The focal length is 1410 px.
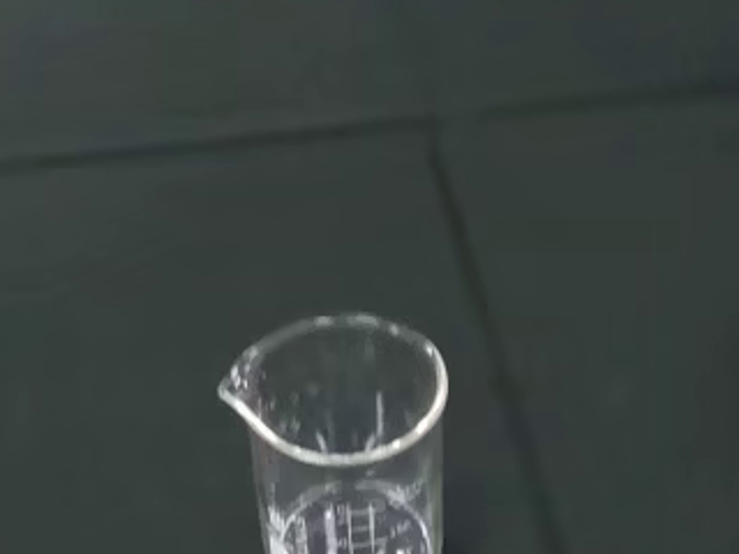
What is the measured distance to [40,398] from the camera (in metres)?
0.585

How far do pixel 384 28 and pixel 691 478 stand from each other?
13.55 inches

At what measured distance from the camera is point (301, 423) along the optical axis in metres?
0.483

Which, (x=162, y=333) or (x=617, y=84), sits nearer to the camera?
(x=162, y=333)

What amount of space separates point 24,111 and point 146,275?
0.152 metres

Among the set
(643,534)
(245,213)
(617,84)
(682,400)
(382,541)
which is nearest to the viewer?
(382,541)

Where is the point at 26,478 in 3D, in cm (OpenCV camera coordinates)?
(-13.5, 8.0, 55.3)

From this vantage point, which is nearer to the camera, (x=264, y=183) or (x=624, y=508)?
(x=624, y=508)

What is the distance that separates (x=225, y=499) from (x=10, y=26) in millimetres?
374

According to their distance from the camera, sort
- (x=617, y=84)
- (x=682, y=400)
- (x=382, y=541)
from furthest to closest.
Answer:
1. (x=617, y=84)
2. (x=682, y=400)
3. (x=382, y=541)

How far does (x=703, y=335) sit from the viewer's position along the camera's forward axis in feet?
1.973

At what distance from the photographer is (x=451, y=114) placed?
2.376 ft

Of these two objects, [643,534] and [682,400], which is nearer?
[643,534]

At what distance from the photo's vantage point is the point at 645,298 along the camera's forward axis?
619 mm

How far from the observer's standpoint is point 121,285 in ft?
2.084

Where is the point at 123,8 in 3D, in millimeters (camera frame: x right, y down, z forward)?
(-142, -155, 812)

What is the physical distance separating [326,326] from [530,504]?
11.9cm

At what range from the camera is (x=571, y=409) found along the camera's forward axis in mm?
572

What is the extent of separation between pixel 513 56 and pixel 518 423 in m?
0.264

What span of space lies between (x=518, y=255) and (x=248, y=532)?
19.2 centimetres

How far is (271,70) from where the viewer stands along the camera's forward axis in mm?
759

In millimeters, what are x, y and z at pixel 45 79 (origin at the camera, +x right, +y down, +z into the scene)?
(-175, -107, 759)

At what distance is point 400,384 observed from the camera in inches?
18.70
